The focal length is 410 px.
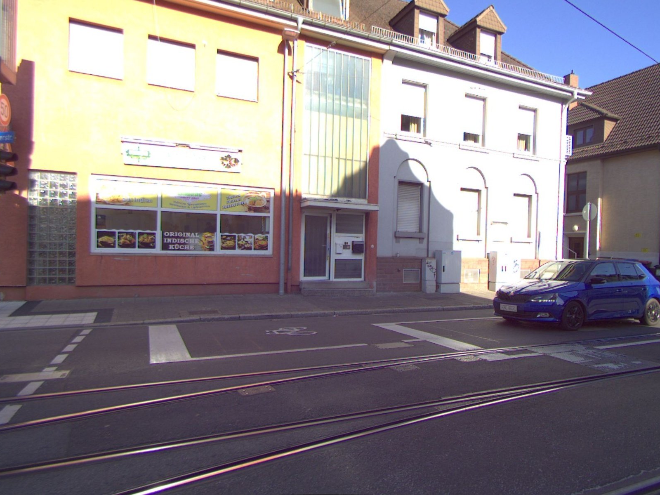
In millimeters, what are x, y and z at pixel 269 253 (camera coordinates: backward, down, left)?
(-11591, 180, 1737)

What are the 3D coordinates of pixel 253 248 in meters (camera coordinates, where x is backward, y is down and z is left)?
(-11.49, 0.02, 2.17)

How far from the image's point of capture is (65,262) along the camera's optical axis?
9.81 meters

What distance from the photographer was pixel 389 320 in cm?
861

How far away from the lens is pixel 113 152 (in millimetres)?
9935

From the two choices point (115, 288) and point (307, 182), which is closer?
point (115, 288)

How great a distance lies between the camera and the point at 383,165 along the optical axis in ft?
43.1

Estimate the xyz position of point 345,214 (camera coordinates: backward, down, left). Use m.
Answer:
(-14.08, -1.09, -0.53)

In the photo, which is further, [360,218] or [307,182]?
[360,218]

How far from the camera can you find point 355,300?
1101cm

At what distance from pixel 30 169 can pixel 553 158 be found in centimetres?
1748

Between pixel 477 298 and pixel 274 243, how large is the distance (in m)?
6.23

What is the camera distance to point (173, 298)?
10126 mm

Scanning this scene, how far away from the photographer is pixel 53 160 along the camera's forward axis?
30.9 feet

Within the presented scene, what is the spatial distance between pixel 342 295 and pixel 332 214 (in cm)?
249

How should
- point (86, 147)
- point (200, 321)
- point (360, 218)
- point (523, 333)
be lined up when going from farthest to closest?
point (360, 218) > point (86, 147) > point (200, 321) > point (523, 333)

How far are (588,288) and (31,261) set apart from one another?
1230 cm

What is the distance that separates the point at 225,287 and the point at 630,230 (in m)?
22.2

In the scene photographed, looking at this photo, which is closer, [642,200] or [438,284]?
[438,284]

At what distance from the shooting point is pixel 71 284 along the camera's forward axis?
9683 millimetres

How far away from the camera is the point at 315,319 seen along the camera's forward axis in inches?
338

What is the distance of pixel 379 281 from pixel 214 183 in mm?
5853

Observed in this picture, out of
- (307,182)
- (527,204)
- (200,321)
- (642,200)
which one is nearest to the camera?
(200,321)
